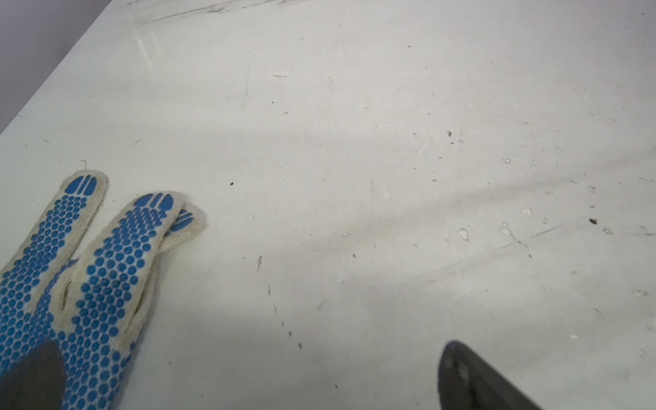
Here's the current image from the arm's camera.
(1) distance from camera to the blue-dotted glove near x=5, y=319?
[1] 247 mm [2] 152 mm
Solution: 2
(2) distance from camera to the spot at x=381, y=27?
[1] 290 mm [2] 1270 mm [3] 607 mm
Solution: 1
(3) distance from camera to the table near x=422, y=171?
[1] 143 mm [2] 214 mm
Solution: 2
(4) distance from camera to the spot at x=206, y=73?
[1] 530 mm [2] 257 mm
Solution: 2
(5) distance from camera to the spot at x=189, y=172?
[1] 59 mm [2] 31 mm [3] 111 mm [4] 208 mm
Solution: 4
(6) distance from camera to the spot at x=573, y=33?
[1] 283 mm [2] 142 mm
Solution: 1
